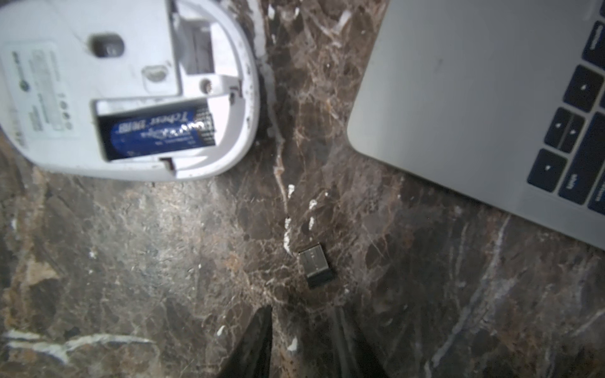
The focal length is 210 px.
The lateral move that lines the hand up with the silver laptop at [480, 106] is 0.084m right.
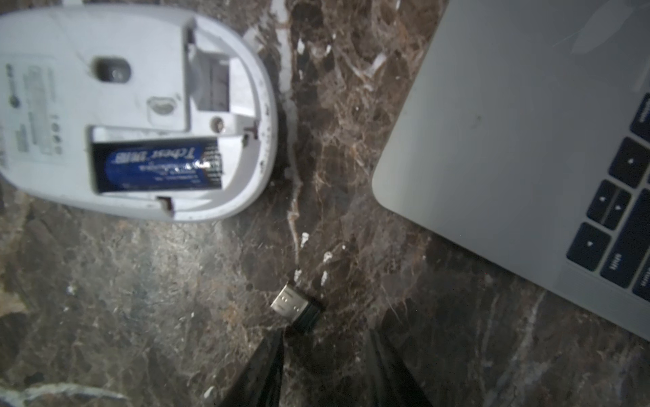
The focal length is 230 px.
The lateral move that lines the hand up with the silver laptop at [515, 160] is 0.082m right.
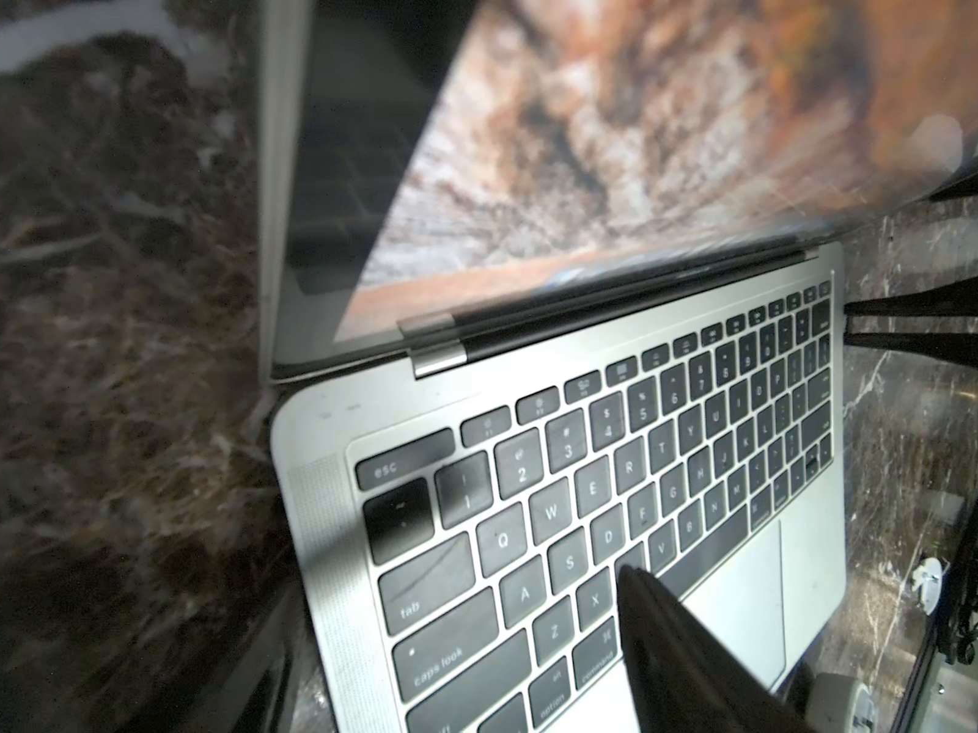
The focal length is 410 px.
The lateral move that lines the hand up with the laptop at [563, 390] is 0.032m right.
